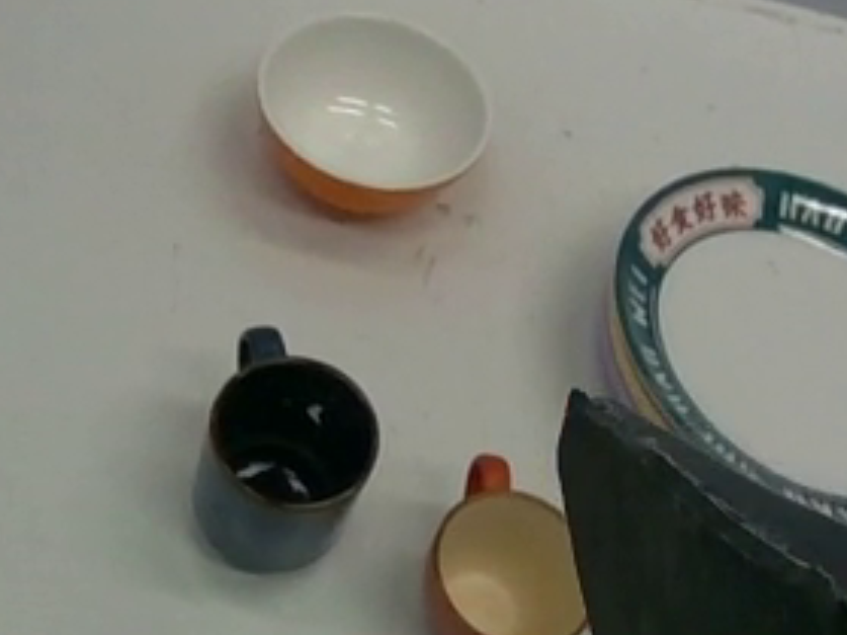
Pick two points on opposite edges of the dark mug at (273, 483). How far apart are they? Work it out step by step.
Real span: about 8.7 cm
Opposite edges: (239, 567), (322, 365)
Span in the image = sqrt((322 - 239)^2 + (567 - 365)^2) = 218 px
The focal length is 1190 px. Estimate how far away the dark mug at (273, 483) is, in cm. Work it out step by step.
Distance from the camera = focal length * real span / span in the image = 1190 * 8.7 / 218 = 47.5 cm
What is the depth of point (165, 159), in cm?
60.2
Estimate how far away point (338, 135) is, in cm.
60.5
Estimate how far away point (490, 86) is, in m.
0.668
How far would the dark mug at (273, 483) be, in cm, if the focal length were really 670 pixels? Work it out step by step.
Distance from the camera = focal length * real span / span in the image = 670 * 8.7 / 218 = 26.7 cm
